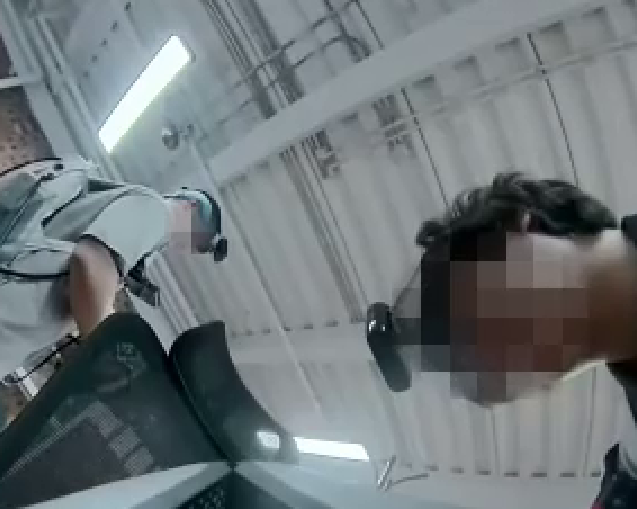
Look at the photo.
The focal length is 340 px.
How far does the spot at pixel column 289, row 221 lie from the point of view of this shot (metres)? 2.344 m
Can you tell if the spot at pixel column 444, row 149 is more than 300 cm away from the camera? no
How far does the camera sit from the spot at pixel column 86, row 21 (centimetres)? 202.3 cm
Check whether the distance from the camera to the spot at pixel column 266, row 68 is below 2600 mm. yes
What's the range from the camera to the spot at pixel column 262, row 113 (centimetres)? 208.9 cm
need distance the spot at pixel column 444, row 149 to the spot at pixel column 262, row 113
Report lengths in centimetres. 109.4 cm
